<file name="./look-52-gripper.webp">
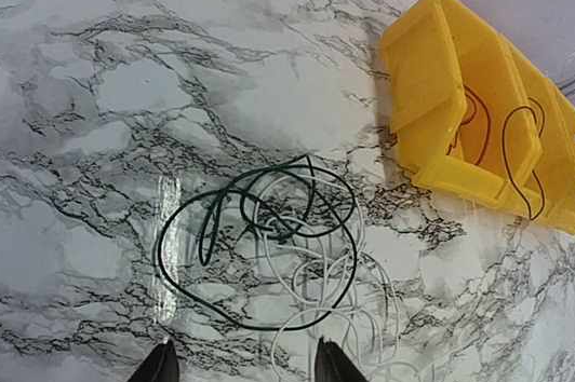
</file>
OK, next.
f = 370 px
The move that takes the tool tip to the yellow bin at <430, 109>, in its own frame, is 13.7 centimeters to the right, 2.8 centimeters up and 17.8 centimeters forward.
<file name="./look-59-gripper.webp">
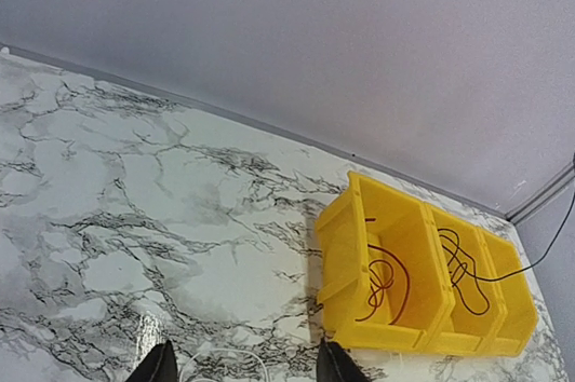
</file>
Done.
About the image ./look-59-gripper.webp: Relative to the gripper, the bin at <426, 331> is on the right.
